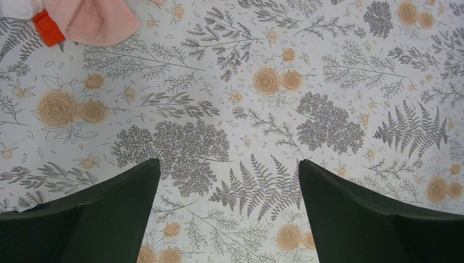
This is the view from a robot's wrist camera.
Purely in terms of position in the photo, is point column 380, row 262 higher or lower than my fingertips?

Lower

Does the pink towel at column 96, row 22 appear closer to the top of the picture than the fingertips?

Yes

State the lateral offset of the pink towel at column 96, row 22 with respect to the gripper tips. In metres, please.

0.169 metres to the left

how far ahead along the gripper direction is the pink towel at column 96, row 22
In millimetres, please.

About 212 millimetres

